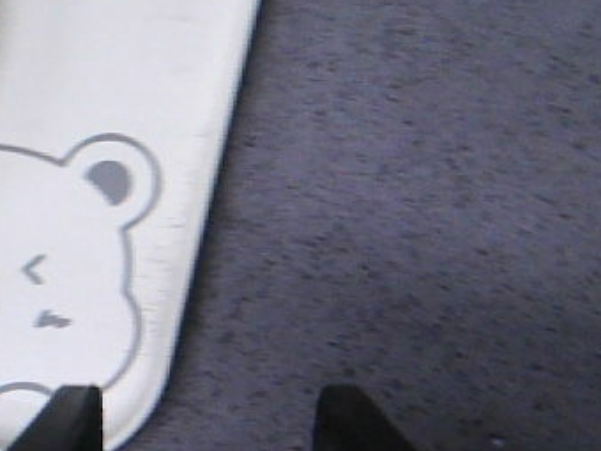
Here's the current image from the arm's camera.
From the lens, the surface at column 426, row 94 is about 31.1 centimetres away.
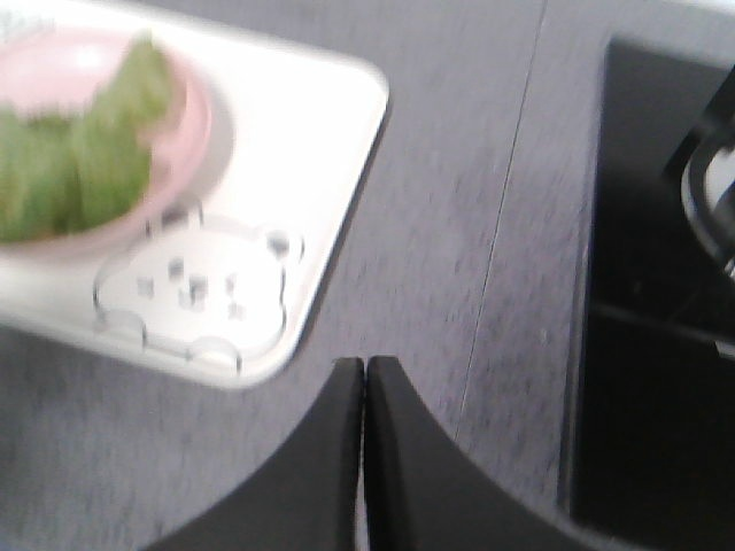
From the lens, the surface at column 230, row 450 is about 28.3 centimetres away.
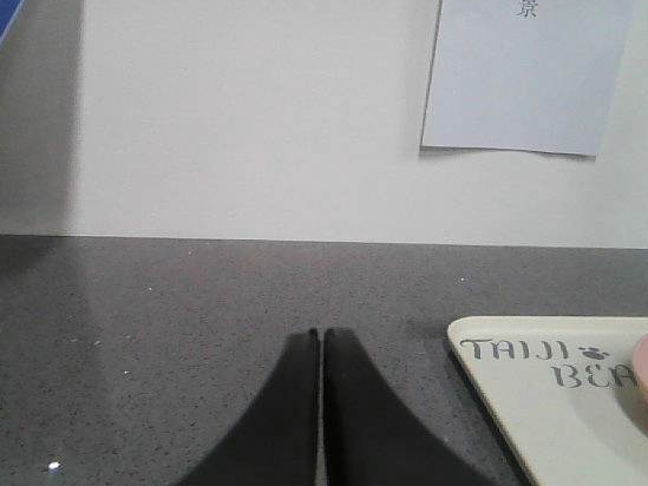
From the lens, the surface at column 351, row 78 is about 63.9 centimetres away.
